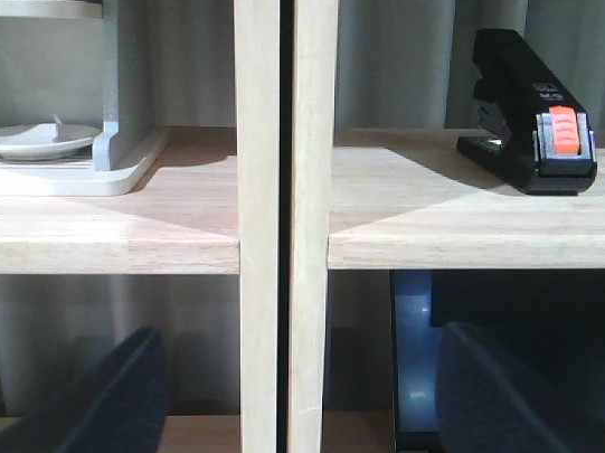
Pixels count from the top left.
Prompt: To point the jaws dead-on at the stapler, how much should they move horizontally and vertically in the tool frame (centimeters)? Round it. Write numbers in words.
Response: right fifteen centimetres, then up one centimetre

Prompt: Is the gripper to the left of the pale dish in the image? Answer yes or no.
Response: no

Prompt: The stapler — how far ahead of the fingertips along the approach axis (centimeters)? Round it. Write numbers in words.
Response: twenty-three centimetres

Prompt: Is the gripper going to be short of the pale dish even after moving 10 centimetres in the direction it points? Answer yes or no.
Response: yes

